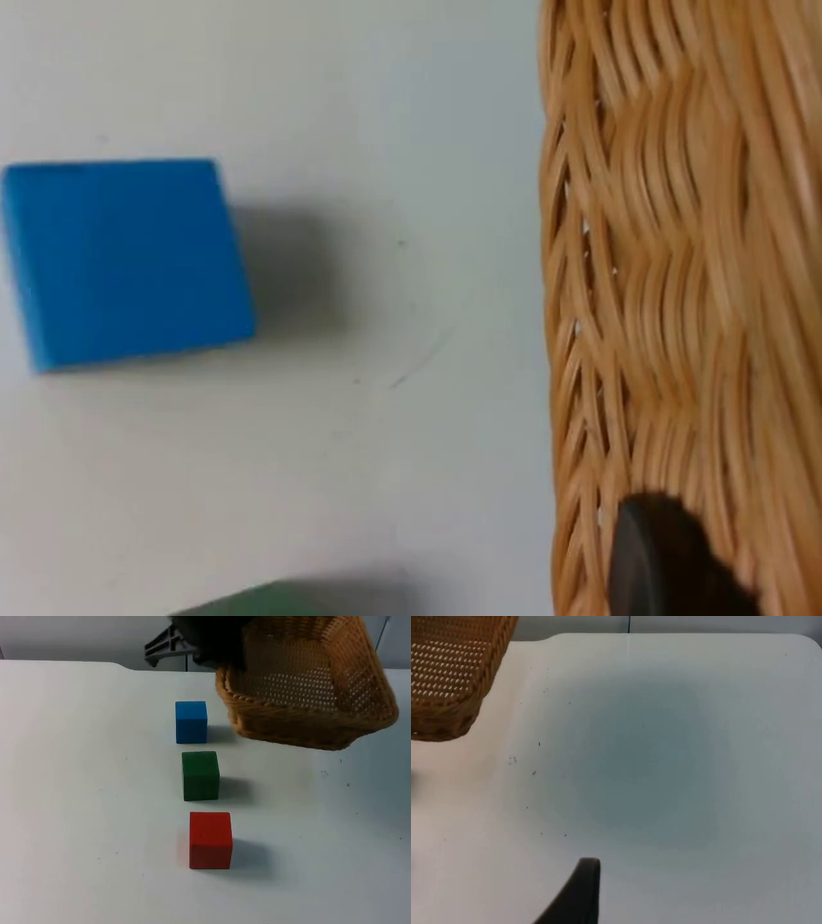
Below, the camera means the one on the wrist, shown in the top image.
the camera and the blue cube seen at (123, 264) more than 30 cm apart?
no
Is the point at (149, 380) or is the point at (512, 160) the farther one from the camera?
the point at (512, 160)
Hey, which is nearer the camera, the point at (236, 534) or the point at (451, 192)?
the point at (236, 534)
Depth reading at the point at (271, 45)?
roughly 28.1 cm
How much distance separates the camera from the point at (332, 368)?
roughly 27.8 cm
The point at (271, 451) — depth?
roughly 26.4 cm
